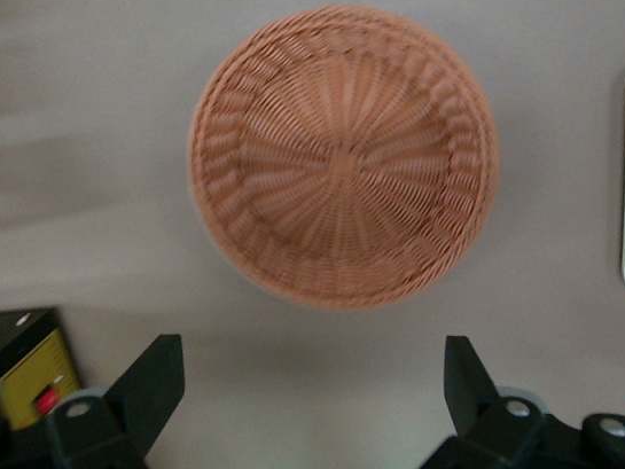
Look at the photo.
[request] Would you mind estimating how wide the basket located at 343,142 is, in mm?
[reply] 289 millimetres
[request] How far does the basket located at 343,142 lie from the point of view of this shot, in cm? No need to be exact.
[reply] The depth is 45 centimetres.
